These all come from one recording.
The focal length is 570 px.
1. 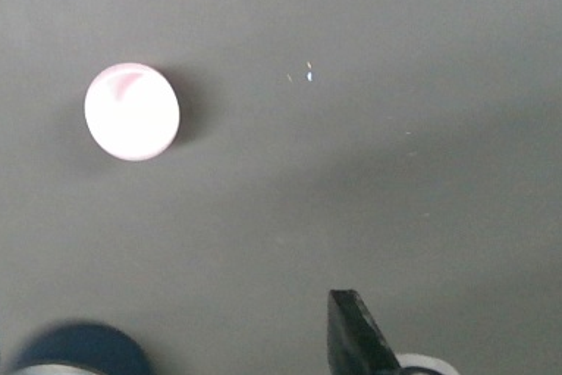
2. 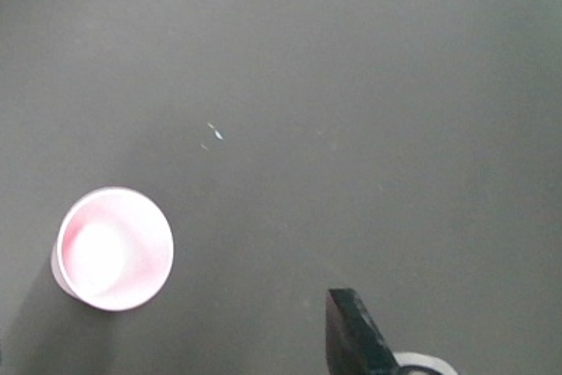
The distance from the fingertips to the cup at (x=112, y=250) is 25.2 cm.
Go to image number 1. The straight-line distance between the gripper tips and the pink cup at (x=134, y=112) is 34.8 cm.
